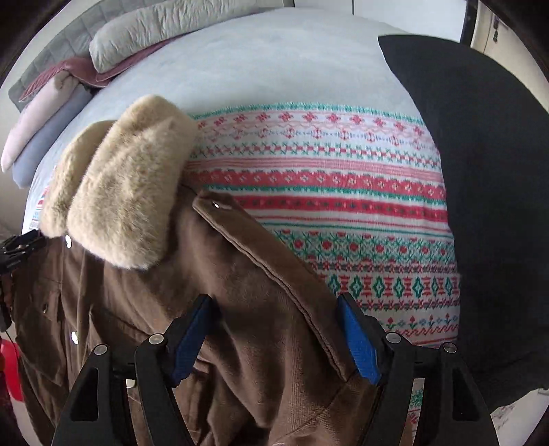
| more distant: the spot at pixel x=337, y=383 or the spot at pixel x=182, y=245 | The spot at pixel x=182, y=245 |
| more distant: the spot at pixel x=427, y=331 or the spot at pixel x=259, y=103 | The spot at pixel x=259, y=103 |
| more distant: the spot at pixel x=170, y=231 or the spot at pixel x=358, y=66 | The spot at pixel x=358, y=66 |
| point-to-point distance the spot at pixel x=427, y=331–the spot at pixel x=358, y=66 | 424 mm |
